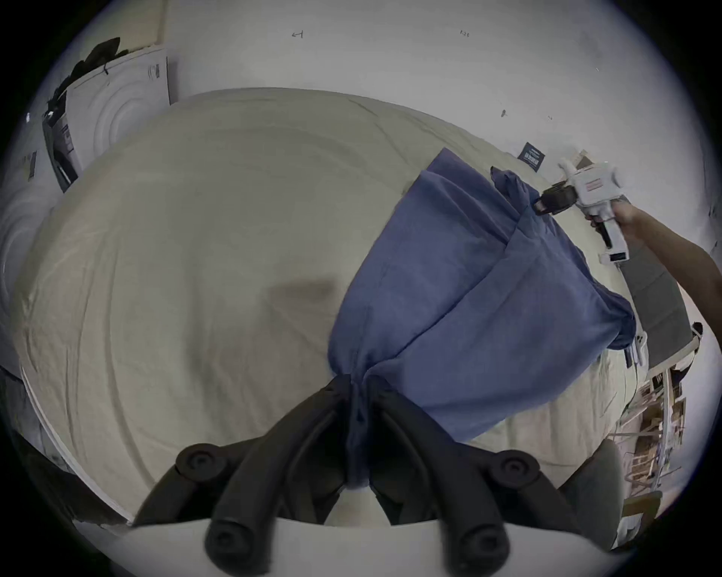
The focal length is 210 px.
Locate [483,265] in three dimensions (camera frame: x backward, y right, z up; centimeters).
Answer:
(-20.4, 13.1, 2.6)

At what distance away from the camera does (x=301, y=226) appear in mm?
170

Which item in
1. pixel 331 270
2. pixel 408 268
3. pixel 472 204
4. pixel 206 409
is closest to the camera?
pixel 206 409

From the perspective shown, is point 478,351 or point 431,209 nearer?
point 478,351

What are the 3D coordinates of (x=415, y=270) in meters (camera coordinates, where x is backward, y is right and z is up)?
(-0.179, 0.047, 0.016)

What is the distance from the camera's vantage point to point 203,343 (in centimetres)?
10.9

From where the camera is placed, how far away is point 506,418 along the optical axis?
13.9cm

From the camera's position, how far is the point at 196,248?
0.138 m

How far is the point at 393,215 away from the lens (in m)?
0.202

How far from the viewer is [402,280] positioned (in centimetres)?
17.0

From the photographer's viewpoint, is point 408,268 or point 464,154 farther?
point 464,154

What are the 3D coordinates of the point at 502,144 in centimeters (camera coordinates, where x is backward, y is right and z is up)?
(-78.1, 73.8, 75.6)

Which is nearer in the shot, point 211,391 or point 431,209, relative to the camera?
point 211,391

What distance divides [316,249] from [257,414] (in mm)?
123

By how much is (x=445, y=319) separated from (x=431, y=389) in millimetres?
57

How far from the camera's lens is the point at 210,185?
0.174 m

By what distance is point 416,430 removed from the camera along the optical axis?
0.202 feet

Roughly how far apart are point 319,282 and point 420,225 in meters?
0.123

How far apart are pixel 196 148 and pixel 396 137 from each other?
350mm

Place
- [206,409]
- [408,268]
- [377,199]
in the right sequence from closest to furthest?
[206,409] → [408,268] → [377,199]

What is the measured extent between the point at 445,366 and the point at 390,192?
18.6 centimetres

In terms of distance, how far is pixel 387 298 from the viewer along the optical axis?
15.8 cm

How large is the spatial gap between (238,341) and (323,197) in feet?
0.494
